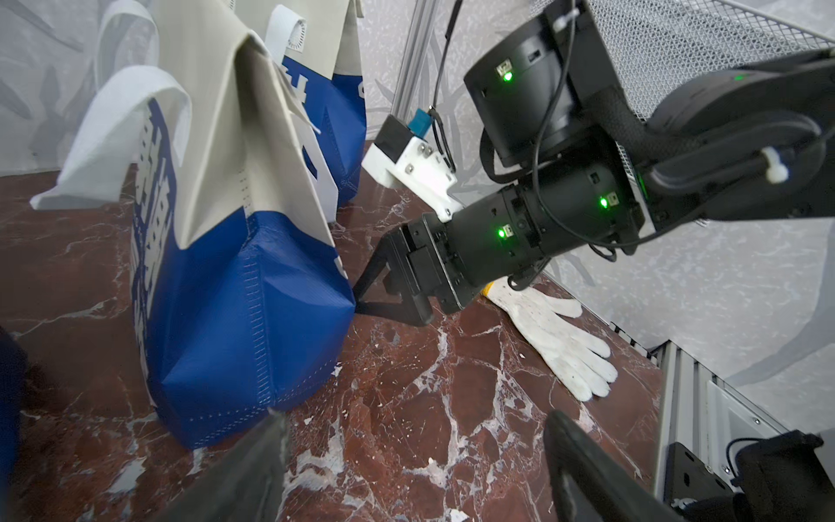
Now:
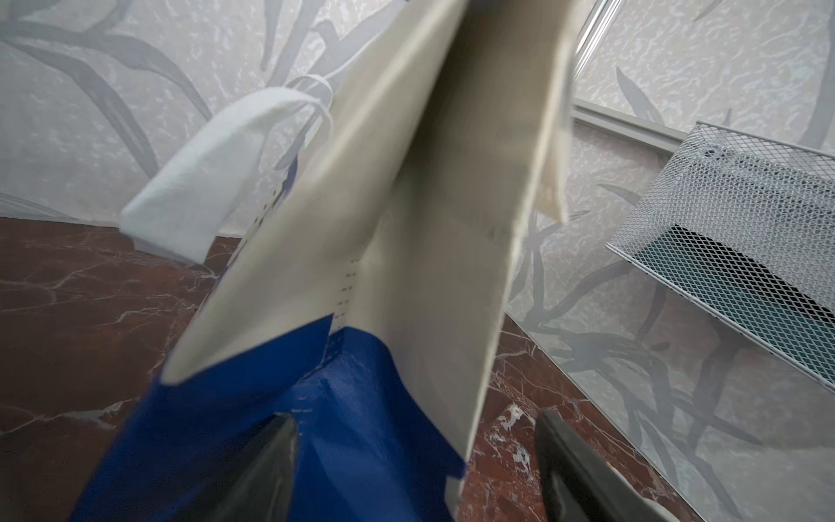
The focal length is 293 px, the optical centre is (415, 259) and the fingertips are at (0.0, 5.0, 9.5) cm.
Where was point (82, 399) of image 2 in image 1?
[69, 305]
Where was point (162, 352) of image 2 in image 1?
[118, 266]
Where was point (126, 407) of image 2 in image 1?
[109, 304]
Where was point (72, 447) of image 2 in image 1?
[81, 331]
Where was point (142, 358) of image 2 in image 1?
[103, 273]
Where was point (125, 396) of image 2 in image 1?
[103, 298]
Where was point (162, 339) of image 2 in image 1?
[113, 257]
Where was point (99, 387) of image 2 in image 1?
[79, 296]
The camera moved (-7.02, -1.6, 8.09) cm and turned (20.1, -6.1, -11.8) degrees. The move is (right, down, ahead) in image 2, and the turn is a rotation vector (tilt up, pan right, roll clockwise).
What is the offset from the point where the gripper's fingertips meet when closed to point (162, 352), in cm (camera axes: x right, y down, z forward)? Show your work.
Match in image 1: (118, 266)
Lens distortion: small, but non-square pixels can throw off triangulation
Estimated depth ≈ 24.1 cm
Right of the camera ≈ -20.9 cm
Down from the camera ≈ 7.1 cm
From the fingertips = (right, down, depth) − fingertips = (-20.9, 7.1, 24.1) − (0.0, 5.0, 9.5) = (-20.9, 2.1, 14.6) cm
If I closed now, would that point be between the fingertips? no
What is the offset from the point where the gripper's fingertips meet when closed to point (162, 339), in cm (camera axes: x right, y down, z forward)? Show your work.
Match in image 1: (113, 257)
Lens distortion: small, but non-square pixels can throw off triangulation
Estimated depth ≈ 25.0 cm
Right of the camera ≈ -21.6 cm
Down from the camera ≈ 6.4 cm
From the fingertips = (right, down, depth) − fingertips = (-21.6, 6.4, 25.0) − (0.0, 5.0, 9.5) = (-21.6, 1.4, 15.5) cm
If I closed now, would that point be between the fingertips? no
